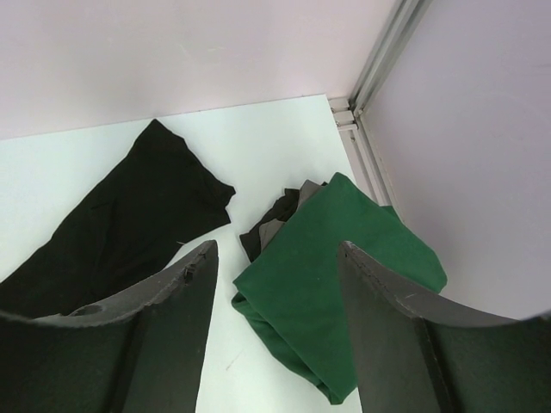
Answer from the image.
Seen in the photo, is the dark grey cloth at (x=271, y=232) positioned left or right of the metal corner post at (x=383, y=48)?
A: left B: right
A: left

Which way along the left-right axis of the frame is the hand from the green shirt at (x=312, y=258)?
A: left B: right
A: left

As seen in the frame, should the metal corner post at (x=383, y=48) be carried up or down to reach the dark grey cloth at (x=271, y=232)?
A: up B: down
B: down

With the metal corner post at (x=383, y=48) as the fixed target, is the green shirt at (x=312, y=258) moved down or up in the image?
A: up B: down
A: up

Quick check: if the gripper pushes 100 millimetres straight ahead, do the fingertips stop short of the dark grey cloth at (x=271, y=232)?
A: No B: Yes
B: Yes

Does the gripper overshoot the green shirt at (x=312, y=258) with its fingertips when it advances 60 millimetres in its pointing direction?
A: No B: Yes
A: No

